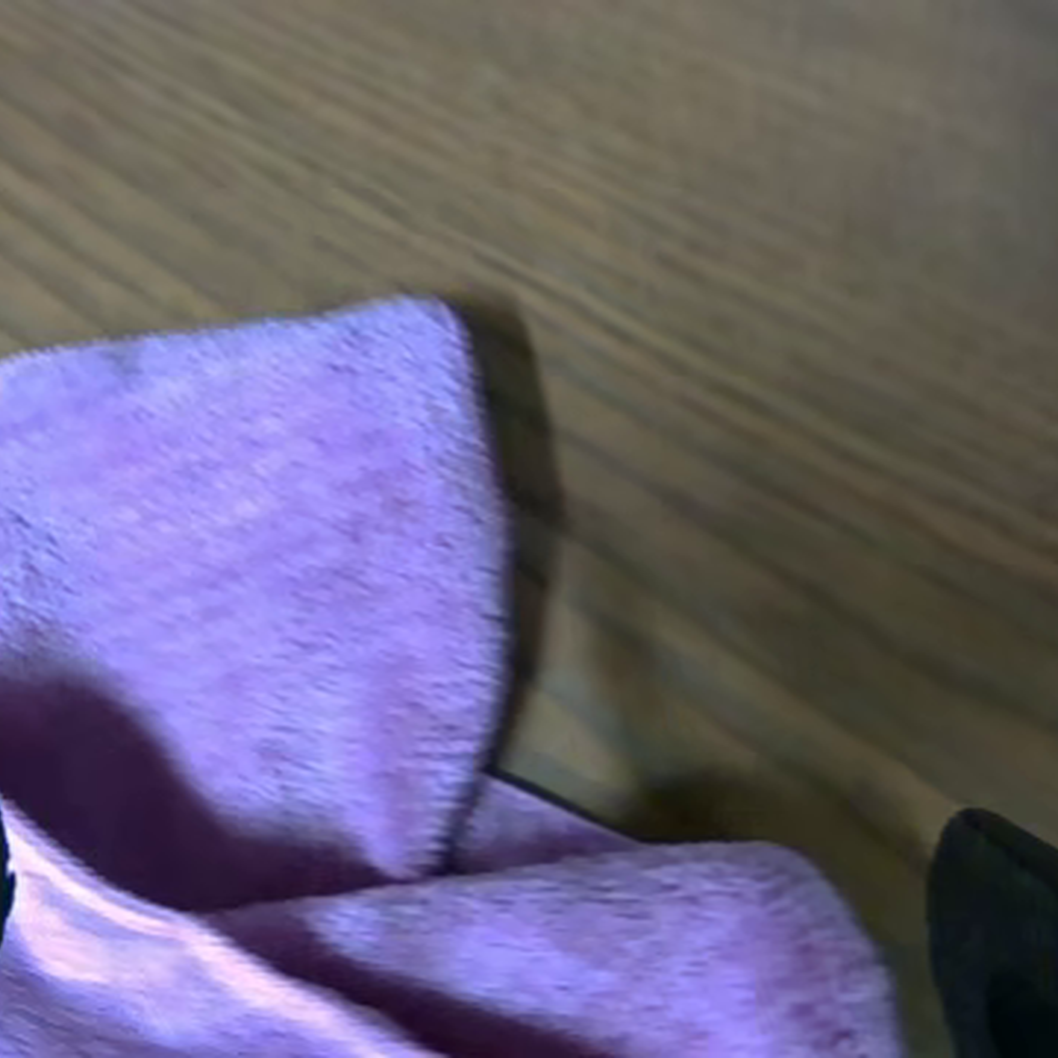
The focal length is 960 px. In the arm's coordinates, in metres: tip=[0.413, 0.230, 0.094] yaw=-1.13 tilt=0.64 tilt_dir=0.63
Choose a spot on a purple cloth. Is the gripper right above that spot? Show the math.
Purple cloth: pixel (116, 592)
Going straight down, the gripper lands at: (534, 795)
Error right in the image: about -0.090 m
Error up in the image: about 0.041 m
Image right, in the arm's axes = (cos(yaw), sin(yaw)) = (cos(-1.13), sin(-1.13)) = (0.427, -0.904)
Image up, in the arm's axes = (-sin(yaw), cos(yaw)) = (0.904, 0.427)
Move = error right * image right + error up * image up = -0.090 * (0.427, -0.904) + 0.041 * (0.904, 0.427) = (-0.001, 0.099) m
Goal = tip + move = (0.413, 0.230) + (-0.001, 0.099) = (0.412, 0.329) m
Length of the move = sqrt((-0.001)^2 + 0.099^2) = 0.099 m
Lined up (within 0.02 m)? 0.099 >= 0.02, so no
